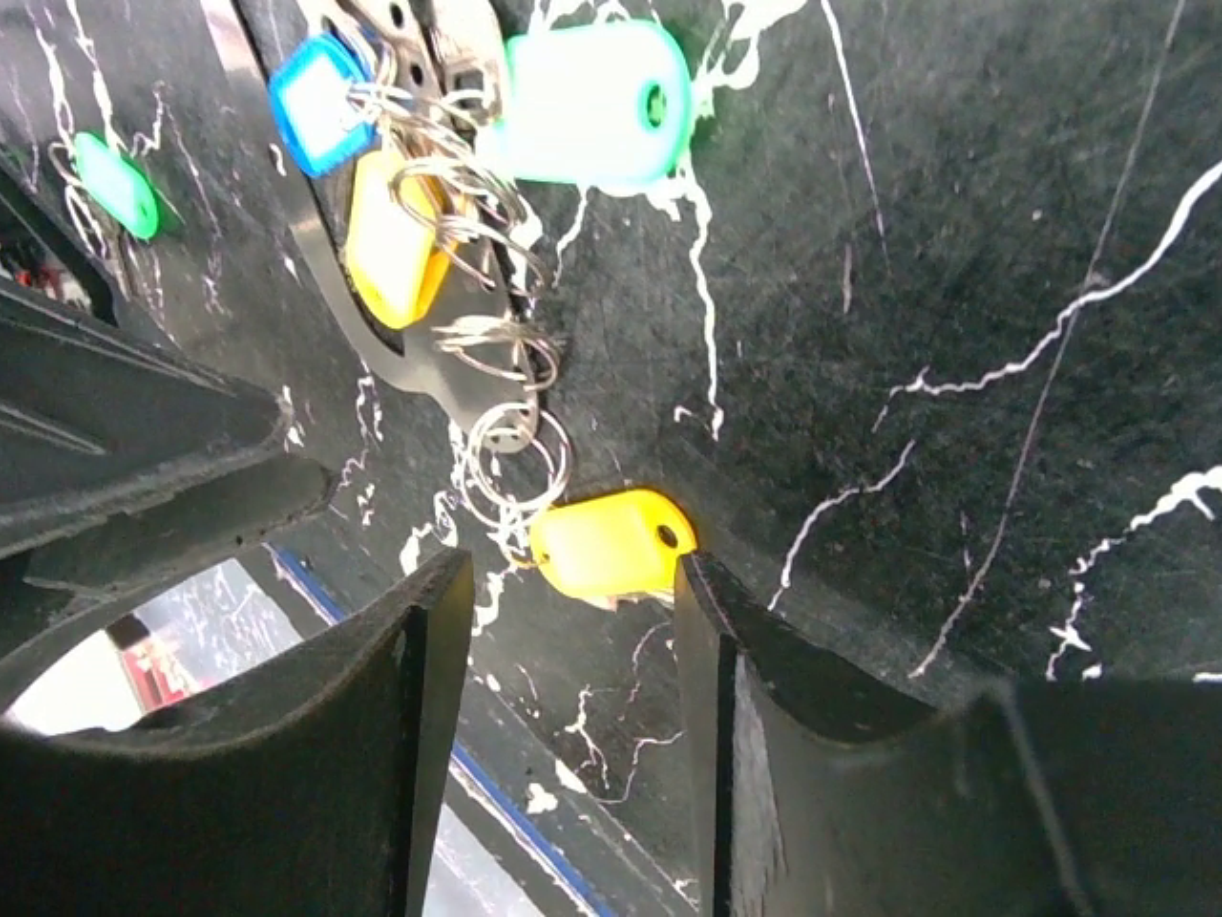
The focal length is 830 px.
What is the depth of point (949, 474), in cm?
12.3
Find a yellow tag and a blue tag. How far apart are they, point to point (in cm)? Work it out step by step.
Yellow tag: at (613, 539), depth ≈ 17.9 cm
Blue tag: at (327, 134), depth ≈ 17.0 cm
Gap in the image plane ≈ 10.3 cm
Depth gap = 17.9 - 17.0 = 0.9 cm
Distance = √(gap in the image plane² + depth gap²) = √(10.3² + 0.9²) = 10.3 cm
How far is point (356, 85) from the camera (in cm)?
15.4
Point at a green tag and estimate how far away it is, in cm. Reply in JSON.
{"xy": [119, 190], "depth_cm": 27.3}
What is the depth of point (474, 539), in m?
0.23
